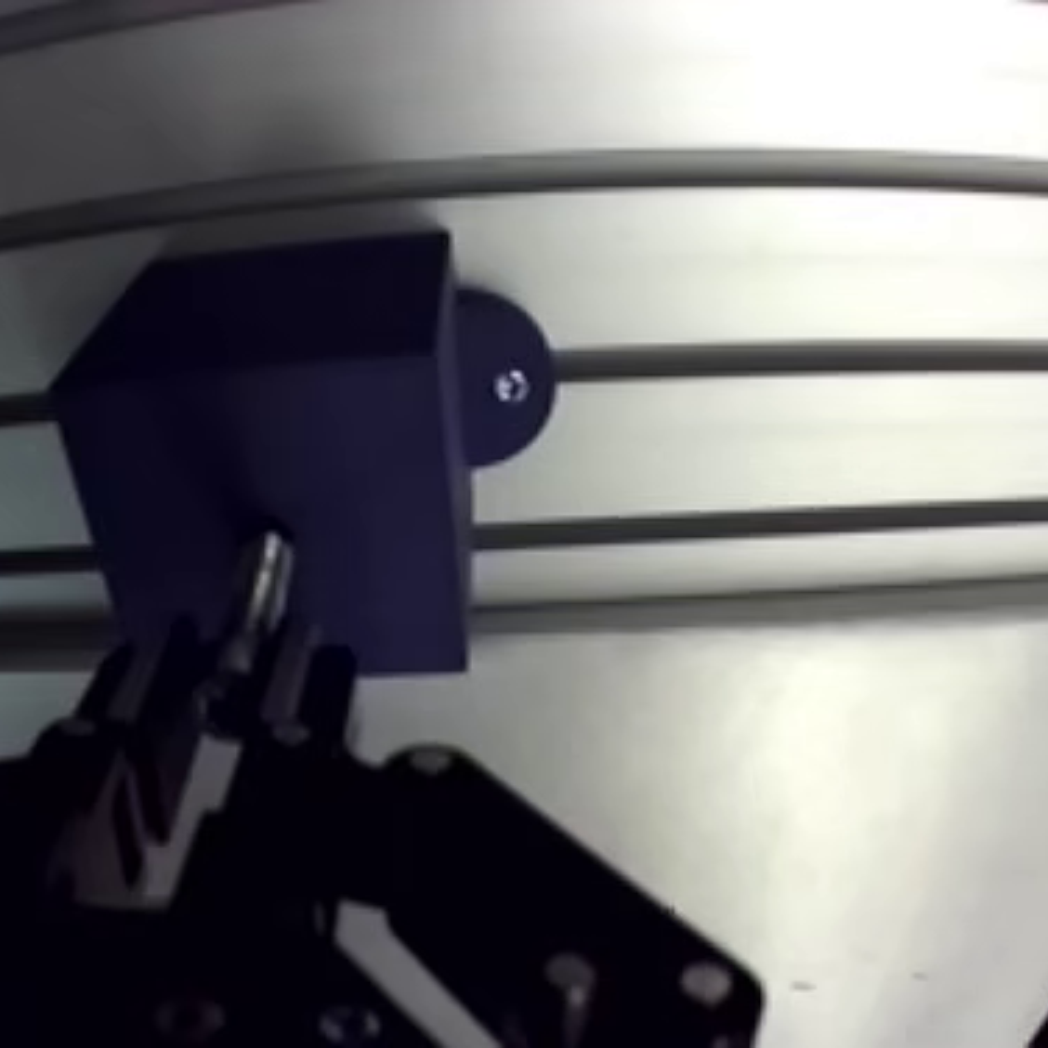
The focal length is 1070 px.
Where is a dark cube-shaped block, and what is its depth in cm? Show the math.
Position in the image: (257, 380)
Edge pixels: (77, 481), (460, 449)
Span in the image = √((460 − 77)² + (481 − 449)²) = 384 px
Real span ≈ 7.5 cm
Distance from the camera = focal length × real span ÷ span in the image = 1070 × 7.5 ÷ 384 = 20.9 cm
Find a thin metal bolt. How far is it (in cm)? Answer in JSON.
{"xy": [511, 383], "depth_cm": 25.0}
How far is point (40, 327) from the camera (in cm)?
25.9
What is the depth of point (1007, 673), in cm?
30.0
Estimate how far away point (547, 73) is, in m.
0.219
